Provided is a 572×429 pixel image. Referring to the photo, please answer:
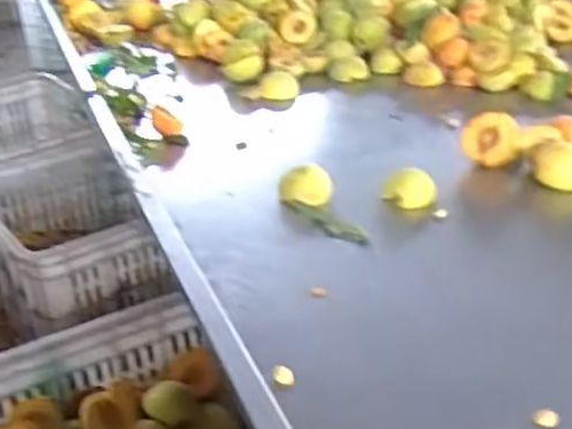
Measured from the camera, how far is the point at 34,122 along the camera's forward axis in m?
1.664

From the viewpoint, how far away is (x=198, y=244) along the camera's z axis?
84.3 cm

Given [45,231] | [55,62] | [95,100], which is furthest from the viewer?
[55,62]

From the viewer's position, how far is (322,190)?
884 millimetres

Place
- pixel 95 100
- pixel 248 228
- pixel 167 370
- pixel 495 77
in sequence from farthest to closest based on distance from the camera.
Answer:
pixel 495 77 → pixel 95 100 → pixel 167 370 → pixel 248 228

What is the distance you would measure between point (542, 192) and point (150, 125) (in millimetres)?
552

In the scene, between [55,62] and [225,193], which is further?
[55,62]

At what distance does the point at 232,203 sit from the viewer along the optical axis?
0.936 meters

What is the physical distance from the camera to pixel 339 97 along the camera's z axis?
1213 millimetres

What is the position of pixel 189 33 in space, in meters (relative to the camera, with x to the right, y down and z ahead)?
(-0.175, -0.327, 1.388)

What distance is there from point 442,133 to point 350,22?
1.260 feet

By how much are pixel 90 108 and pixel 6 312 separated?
537 millimetres

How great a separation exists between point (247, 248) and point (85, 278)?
0.425 metres

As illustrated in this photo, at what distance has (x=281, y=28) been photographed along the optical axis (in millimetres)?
1371

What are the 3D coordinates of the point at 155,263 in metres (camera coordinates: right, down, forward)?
(-0.202, 0.076, 1.169)

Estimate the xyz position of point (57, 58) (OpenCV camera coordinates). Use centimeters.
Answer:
(-72.5, -49.4, 241.1)

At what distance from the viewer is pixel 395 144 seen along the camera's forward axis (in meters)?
1.072

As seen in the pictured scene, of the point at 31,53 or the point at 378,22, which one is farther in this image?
the point at 31,53

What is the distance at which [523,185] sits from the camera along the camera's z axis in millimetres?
954

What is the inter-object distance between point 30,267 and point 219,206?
335mm

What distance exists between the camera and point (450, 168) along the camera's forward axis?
3.279ft

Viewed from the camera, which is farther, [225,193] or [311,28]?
[311,28]

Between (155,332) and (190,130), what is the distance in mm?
326
